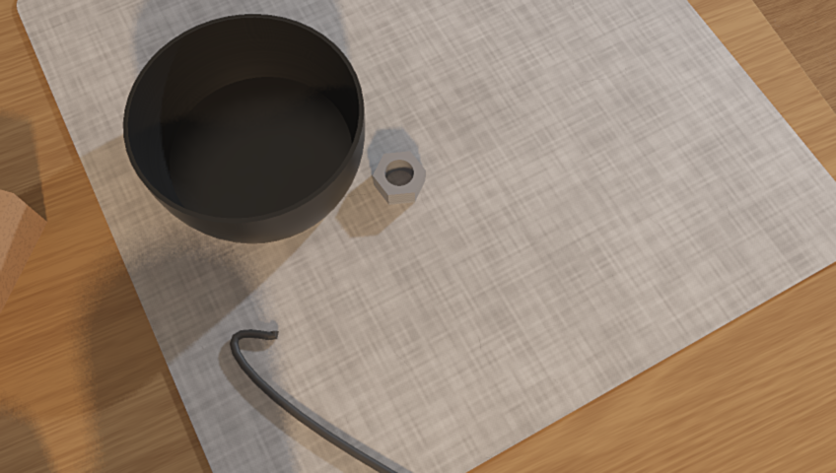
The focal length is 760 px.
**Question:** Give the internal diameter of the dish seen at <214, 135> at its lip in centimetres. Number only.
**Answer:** 11.9

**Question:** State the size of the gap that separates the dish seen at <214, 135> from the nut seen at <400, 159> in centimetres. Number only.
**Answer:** 0.9

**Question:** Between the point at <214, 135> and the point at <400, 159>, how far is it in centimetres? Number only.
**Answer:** 11.1

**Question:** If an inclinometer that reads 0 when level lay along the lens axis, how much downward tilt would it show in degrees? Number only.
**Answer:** 69

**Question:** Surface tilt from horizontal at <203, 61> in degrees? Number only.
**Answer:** 82

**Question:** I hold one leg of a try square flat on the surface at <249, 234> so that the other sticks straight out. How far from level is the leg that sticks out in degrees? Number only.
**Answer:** 4

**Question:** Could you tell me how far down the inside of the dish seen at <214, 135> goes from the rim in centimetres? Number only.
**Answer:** 4.7

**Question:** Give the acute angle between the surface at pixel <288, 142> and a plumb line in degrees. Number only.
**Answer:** 90

